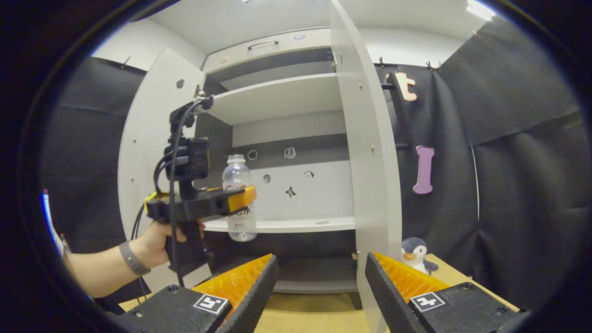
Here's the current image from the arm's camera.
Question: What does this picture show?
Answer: A hand-held gripper holds a clear bottle in front of an open white cabinet, with a penguin toy off to the right and another gripper's orange-tipped fingers in the foreground.

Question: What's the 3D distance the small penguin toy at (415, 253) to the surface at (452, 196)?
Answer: Estimated: 66.3 cm.

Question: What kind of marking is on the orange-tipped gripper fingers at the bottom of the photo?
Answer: Each finger has a black and white square marker on it.

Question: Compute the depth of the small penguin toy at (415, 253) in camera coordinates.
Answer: 40.4 cm or so.

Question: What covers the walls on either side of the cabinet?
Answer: Black fabric or sheeting

